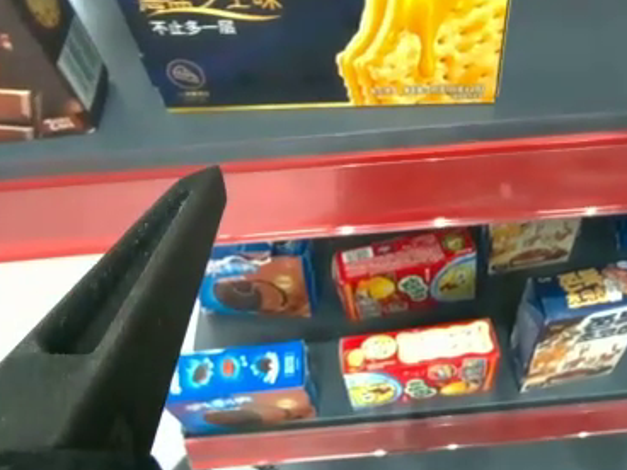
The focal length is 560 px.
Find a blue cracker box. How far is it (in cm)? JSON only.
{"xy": [346, 4], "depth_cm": 22.7}
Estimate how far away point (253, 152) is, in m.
0.261
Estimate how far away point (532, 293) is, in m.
0.503
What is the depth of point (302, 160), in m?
0.260
